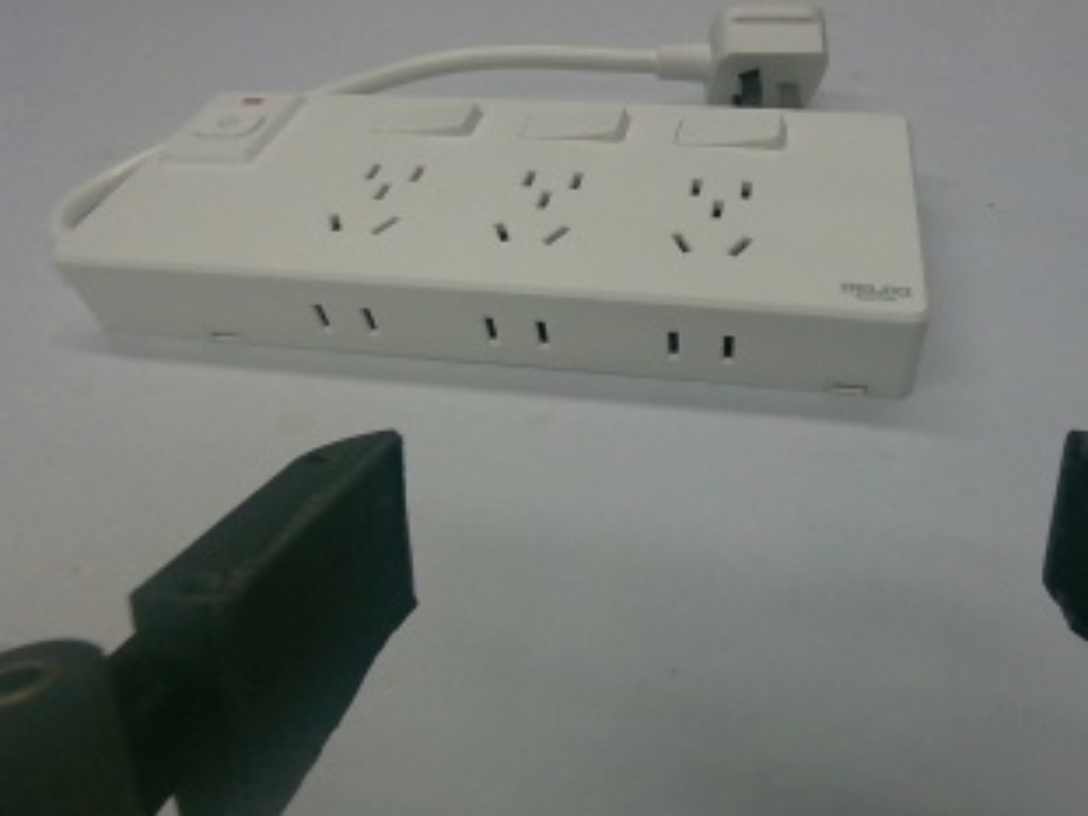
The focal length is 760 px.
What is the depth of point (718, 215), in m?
0.192
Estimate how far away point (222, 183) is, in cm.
20.5
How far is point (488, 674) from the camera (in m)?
0.140
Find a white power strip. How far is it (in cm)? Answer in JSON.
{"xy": [648, 239], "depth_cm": 18.2}
